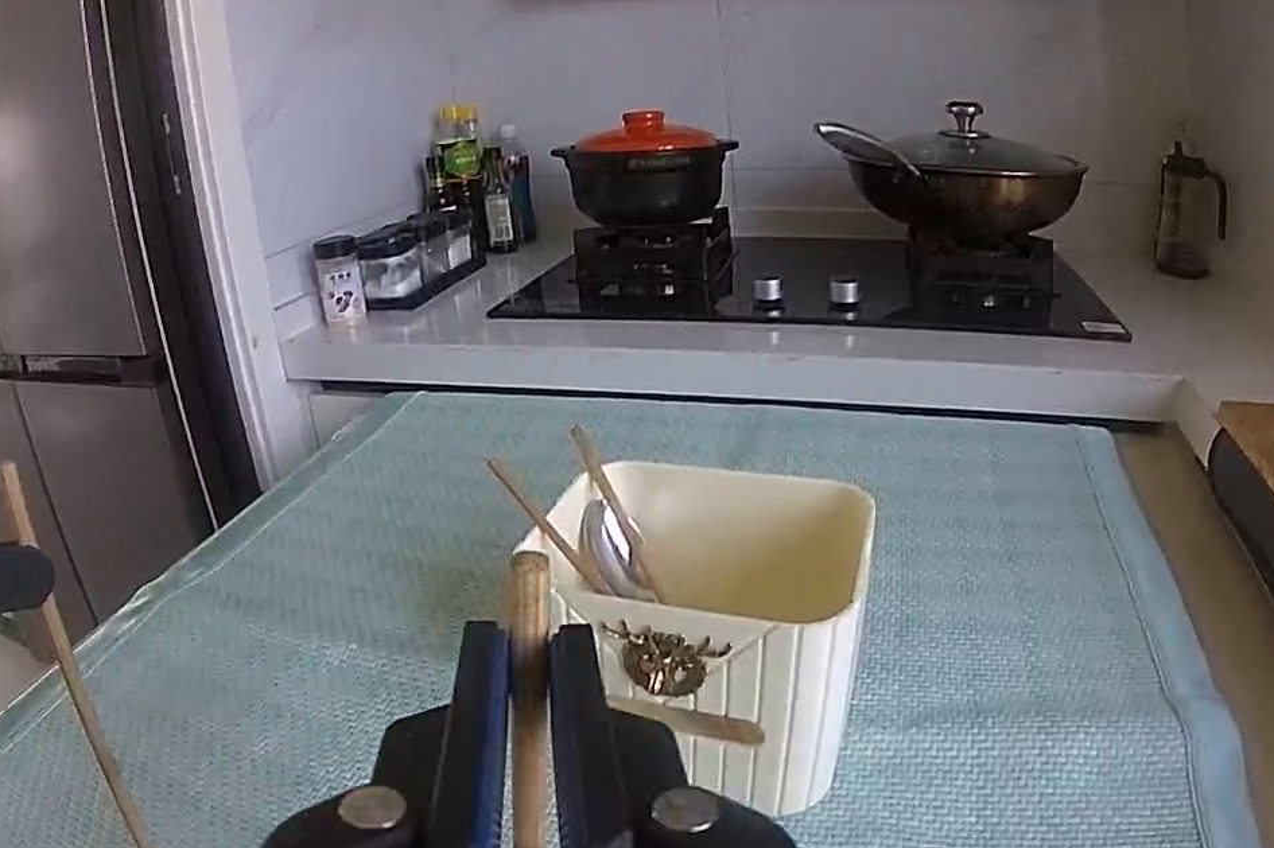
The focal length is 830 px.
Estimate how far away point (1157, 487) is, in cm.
55.4
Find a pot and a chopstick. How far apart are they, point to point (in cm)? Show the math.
Pot: pixel (644, 171), depth: about 98.6 cm
Chopstick: pixel (532, 572), depth: about 13.1 cm
Difference across the image: about 36.9 cm
Depth difference = 98.6 - 13.1 = 85.5 cm
Distance = sqrt(difference across the image^2 + depth difference^2) = sqrt(36.9^2 + 85.5^2) = 93.1 cm
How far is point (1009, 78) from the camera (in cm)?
101.9
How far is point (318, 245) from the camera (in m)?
1.004
